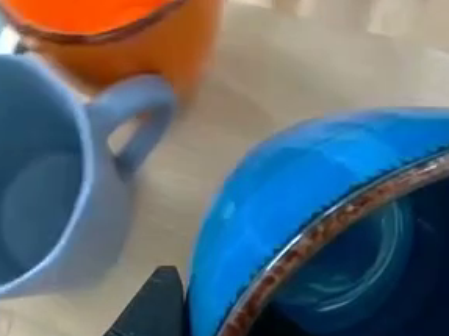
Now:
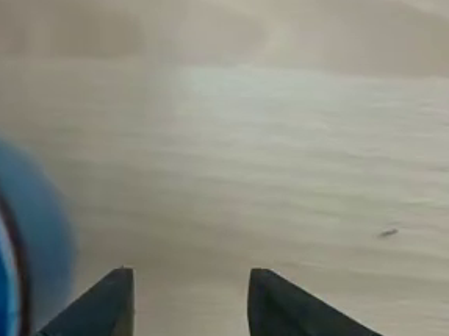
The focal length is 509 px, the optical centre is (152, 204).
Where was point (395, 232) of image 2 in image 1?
out of view
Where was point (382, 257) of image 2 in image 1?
out of view
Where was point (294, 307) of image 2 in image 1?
on the gripper
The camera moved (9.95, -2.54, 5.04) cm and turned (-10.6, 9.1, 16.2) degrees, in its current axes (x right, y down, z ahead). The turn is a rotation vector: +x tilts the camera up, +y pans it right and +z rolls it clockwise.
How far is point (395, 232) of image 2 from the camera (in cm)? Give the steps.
In image 1: out of view, so can't triangulate
Estimated depth ≈ 19.1 cm
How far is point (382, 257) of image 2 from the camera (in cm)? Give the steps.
In image 1: out of view, so can't triangulate
Estimated depth ≈ 19.1 cm
